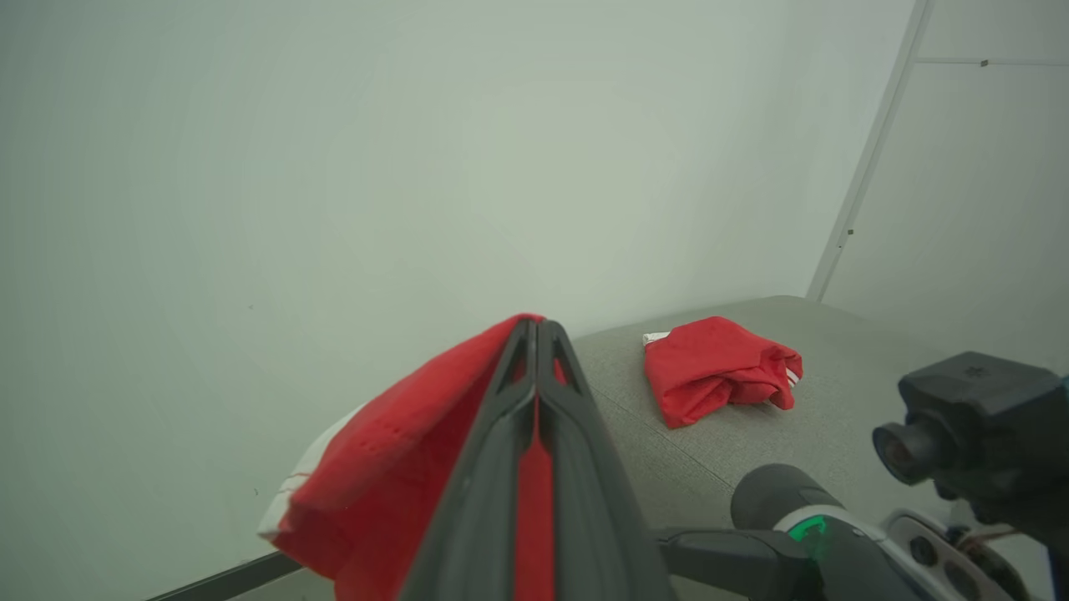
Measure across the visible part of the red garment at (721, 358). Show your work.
Actual span ≈ 12.2 cm
Opposite edges: (715, 316), (729, 402)
Span in pixels = √((729 − 715)² + (402 − 316)²) = 87 px
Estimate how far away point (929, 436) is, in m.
0.126
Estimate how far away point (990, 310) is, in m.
1.030
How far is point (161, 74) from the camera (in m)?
0.326
